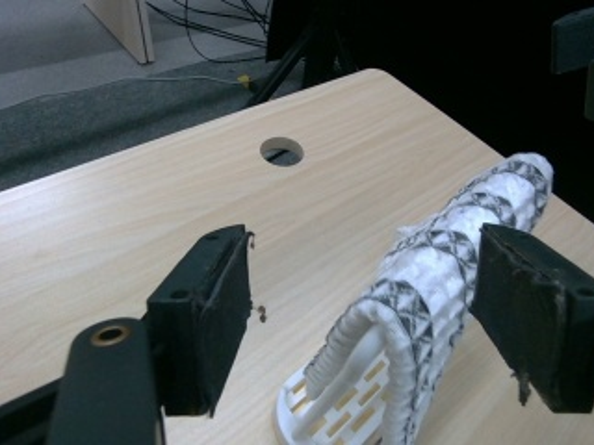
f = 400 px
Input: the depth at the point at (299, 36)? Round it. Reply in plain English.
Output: The point at (299, 36) sits about 137cm away.
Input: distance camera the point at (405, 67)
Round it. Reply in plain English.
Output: About 120cm from the camera.
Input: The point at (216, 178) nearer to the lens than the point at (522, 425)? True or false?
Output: false
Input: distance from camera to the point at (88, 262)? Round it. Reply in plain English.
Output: Depth: 34cm.
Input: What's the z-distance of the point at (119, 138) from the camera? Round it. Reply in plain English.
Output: Close to 134cm.
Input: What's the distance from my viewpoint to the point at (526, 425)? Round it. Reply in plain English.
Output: I'd say 30cm.
